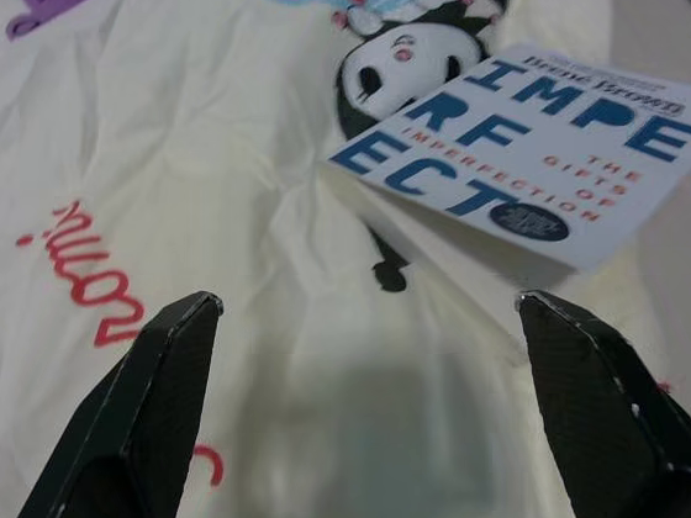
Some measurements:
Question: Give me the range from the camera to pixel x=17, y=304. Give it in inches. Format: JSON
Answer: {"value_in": 7.8}

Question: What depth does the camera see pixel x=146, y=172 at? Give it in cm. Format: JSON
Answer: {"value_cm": 24.1}

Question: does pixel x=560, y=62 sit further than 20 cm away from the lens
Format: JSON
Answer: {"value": true}

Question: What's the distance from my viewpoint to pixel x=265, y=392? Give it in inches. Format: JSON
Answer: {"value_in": 7.7}

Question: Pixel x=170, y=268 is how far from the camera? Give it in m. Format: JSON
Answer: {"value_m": 0.215}

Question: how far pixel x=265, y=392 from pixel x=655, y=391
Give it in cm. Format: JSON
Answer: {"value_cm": 14.6}

